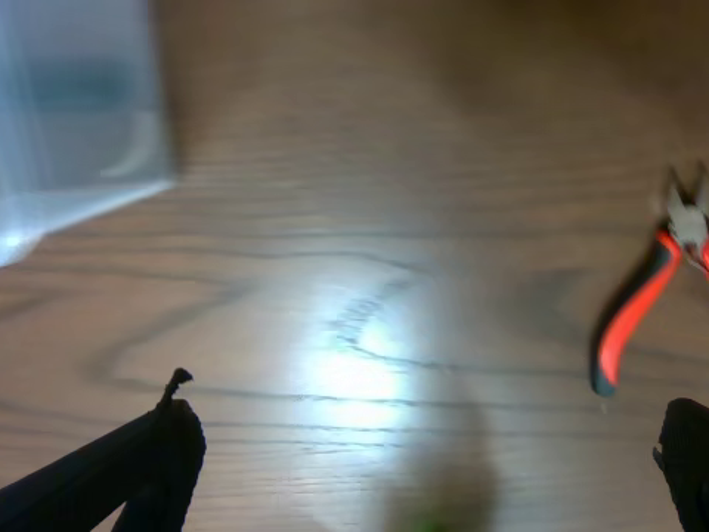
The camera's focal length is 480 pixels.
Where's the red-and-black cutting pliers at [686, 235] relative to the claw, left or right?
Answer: Right.
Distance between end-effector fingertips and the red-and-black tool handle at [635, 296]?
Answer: 15.2 centimeters.
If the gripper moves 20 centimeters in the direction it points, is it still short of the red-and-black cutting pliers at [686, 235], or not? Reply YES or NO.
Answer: NO.
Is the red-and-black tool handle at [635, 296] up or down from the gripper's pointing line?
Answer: Down.
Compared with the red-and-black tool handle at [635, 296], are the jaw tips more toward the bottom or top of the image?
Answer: Bottom.
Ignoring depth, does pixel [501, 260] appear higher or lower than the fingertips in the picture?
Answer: Higher.
